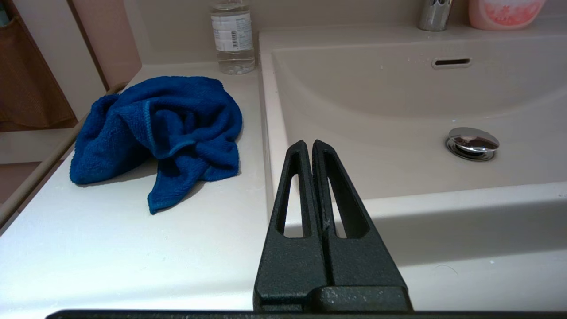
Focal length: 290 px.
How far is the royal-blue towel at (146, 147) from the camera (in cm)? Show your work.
Actual size ≈ 17.6 cm
Edges: (70, 178), (240, 110)
Size in the image = √((240 - 70)² + (178 - 110)²) = 183 px
Depth = focal length × actual size / size in the image = 290 × 17.6 / 183 = 27.9 cm
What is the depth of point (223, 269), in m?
0.196
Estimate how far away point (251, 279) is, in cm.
19.0
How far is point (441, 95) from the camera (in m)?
0.478
